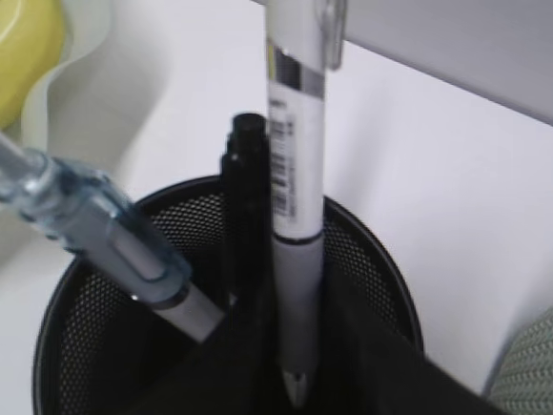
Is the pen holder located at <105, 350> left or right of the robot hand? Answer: left
